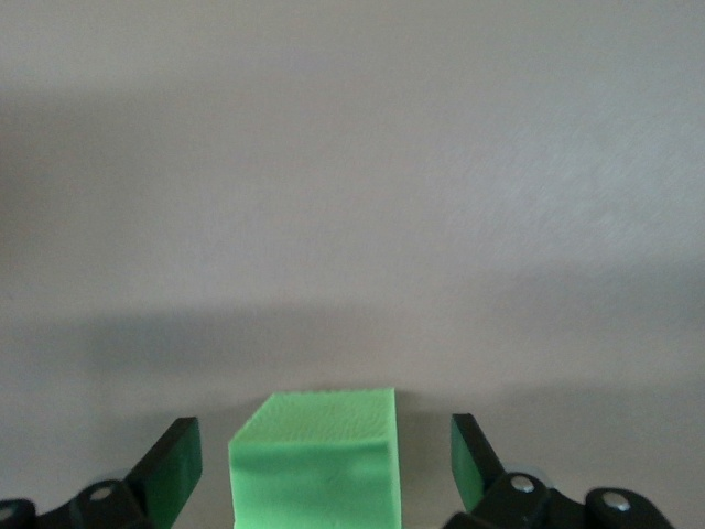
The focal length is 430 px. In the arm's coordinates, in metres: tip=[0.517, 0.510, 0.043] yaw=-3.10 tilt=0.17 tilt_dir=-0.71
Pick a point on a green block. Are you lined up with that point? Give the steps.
Green block: pixel (313, 456)
Spot straight below the gripper: (327, 421)
Gap right in the picture ≈ 0.000 m
Gap up in the picture ≈ -0.004 m
Picture right, in the arm's axes = (cos(yaw), sin(yaw)) = (cos(-3.10), sin(-3.10)) = (-0.999, -0.042)
Picture up, in the arm's axes = (-sin(yaw), cos(yaw)) = (0.042, -0.999)
Move = gap right · picture right + gap up · picture up = 0.000 · (-0.999, -0.042) + (-0.004) · (0.042, -0.999) = (0.000, 0.004) m
Target = tip + move = (0.517, 0.510) + (0.000, 0.004) = (0.517, 0.514) m
Length of the move = √(0.000² + 0.004²) = 0.004 m
Lined up (within 0.02 m)? 0.004 < 0.02, so yes
